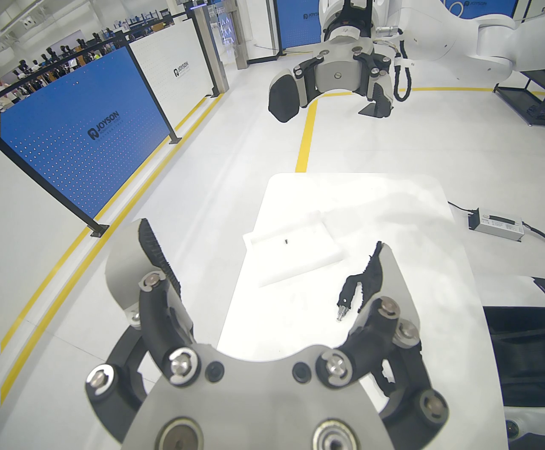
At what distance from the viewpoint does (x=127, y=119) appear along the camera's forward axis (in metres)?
2.016

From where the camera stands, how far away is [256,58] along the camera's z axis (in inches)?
172.23

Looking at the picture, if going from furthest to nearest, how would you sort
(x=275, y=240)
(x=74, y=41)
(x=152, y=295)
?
(x=74, y=41) → (x=275, y=240) → (x=152, y=295)

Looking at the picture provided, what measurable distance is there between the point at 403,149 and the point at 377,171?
16.12 inches

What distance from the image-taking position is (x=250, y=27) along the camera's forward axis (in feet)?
12.948

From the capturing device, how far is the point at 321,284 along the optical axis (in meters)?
0.534

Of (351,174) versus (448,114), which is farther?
(448,114)

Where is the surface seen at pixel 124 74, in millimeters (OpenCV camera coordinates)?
(-1355, -1534, 1915)

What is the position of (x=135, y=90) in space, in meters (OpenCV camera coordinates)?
(-1.325, -1.457, 2.063)

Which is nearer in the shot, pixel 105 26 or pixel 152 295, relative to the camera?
pixel 152 295

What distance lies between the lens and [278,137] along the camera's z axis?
2251 mm

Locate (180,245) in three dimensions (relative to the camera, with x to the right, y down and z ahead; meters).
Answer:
(-0.611, 0.129, 1.550)

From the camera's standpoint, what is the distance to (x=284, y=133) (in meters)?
2.284

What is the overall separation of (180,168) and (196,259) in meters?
1.288

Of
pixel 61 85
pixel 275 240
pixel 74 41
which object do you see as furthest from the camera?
pixel 74 41

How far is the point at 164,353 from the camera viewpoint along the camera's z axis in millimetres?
64

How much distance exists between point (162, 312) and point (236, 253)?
4.377 ft

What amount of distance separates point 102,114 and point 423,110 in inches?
126.20

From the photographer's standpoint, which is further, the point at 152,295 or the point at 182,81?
the point at 182,81

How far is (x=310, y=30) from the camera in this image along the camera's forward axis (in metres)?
3.955

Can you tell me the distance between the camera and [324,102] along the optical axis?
259.7 centimetres

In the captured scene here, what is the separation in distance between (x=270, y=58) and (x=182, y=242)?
480.0 cm

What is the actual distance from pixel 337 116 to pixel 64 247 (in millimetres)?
3061
